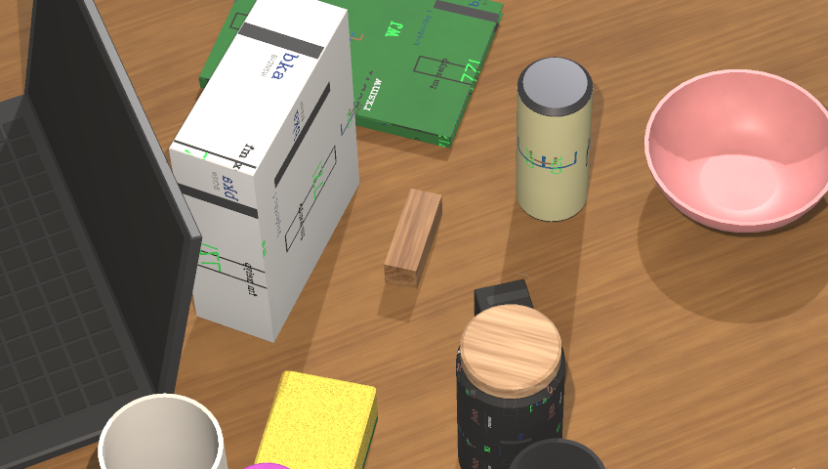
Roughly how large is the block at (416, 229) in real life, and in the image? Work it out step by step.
Physical span: about 7.4 cm
Endpoints: (397, 285), (429, 192)
Span in pixels = sqrt((429 - 397)^2 + (285 - 192)^2) = 98 px
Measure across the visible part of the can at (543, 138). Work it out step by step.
Physical span: about 5.2 cm
Endpoints: (517, 138), (590, 139)
Span in pixels = sqrt((590 - 517)^2 + (139 - 138)^2) = 73 px
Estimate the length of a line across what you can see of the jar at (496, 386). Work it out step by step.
Physical span: about 7.0 cm
Endpoints: (456, 386), (563, 386)
Span in pixels = 563 - 456 = 107 px
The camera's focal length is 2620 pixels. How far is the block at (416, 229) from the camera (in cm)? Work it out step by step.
Distance = focal length * physical span / span in pixels = 2620 * 7.4 / 98 = 197.8 cm
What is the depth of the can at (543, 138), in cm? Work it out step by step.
Distance = focal length * physical span / span in pixels = 2620 * 5.2 / 73 = 186.6 cm
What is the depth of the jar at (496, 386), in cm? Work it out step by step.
Distance = focal length * physical span / span in pixels = 2620 * 7.0 / 107 = 171.4 cm
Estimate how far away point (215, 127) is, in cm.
173.4
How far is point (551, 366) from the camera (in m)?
1.688
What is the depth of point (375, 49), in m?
2.013
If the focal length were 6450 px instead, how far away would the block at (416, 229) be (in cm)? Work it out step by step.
Distance = focal length * physical span / span in pixels = 6450 * 7.4 / 98 = 487.0 cm
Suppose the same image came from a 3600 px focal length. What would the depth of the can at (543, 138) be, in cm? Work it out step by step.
Distance = focal length * physical span / span in pixels = 3600 * 5.2 / 73 = 256.4 cm
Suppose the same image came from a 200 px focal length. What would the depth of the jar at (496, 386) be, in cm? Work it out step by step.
Distance = focal length * physical span / span in pixels = 200 * 7.0 / 107 = 13.1 cm
